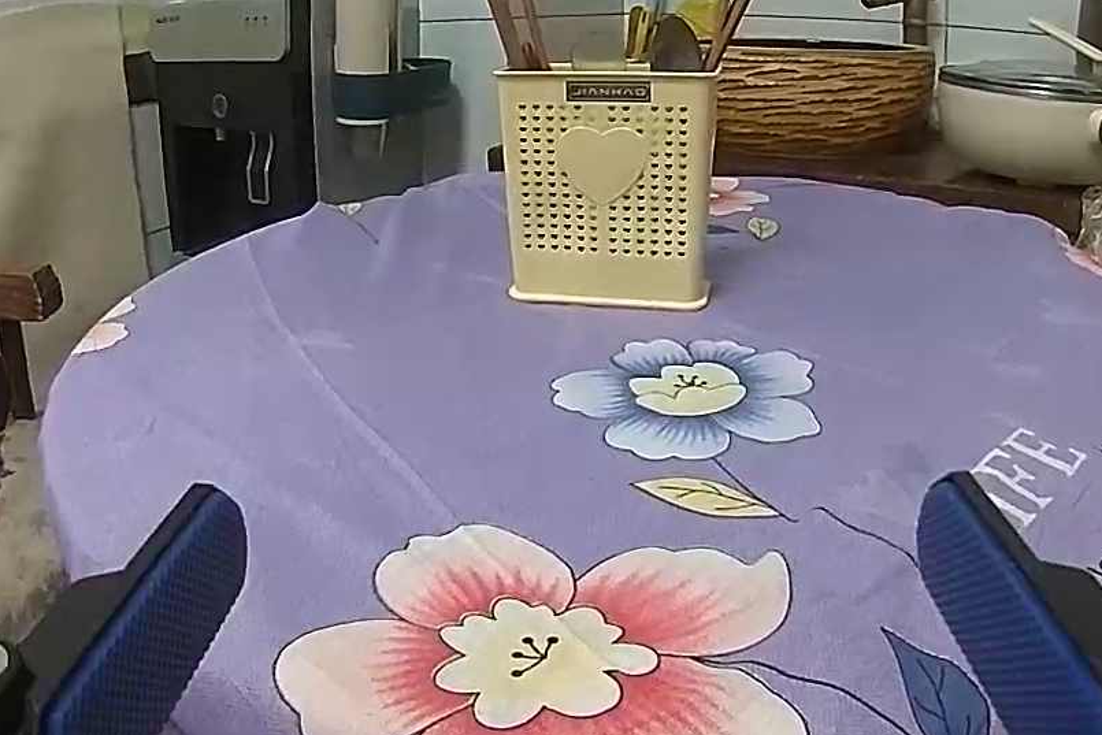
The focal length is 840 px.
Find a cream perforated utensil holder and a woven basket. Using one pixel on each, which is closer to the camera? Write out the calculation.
Cream perforated utensil holder: pixel (604, 151), depth ≈ 52.3 cm
Woven basket: pixel (787, 95), depth ≈ 100.8 cm
Compare the depths: 52.3 < 100.8
Closer to the camera: cream perforated utensil holder
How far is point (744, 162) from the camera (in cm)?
104.8
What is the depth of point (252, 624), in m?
0.250
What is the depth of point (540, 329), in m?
0.514
